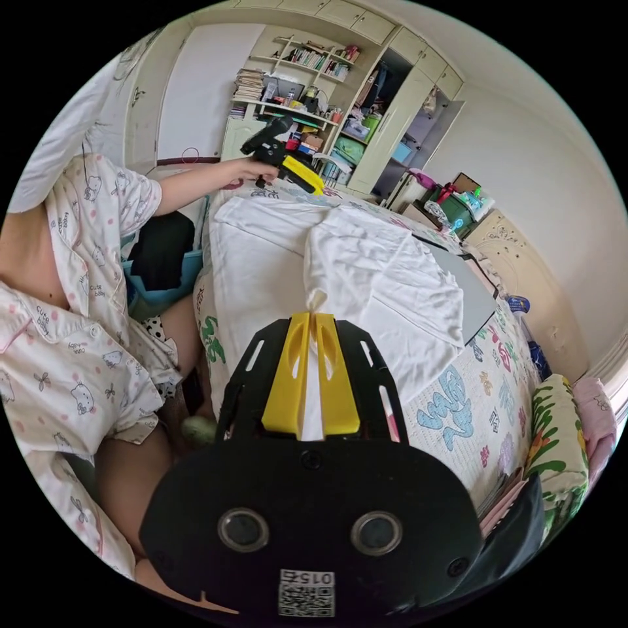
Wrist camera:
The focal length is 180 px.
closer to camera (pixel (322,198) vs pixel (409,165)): Pixel (322,198).
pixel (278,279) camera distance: 34.9 centimeters.
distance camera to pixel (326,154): 229.3 centimeters.
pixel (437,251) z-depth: 104.5 centimeters.
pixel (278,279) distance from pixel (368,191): 386.3 centimeters.
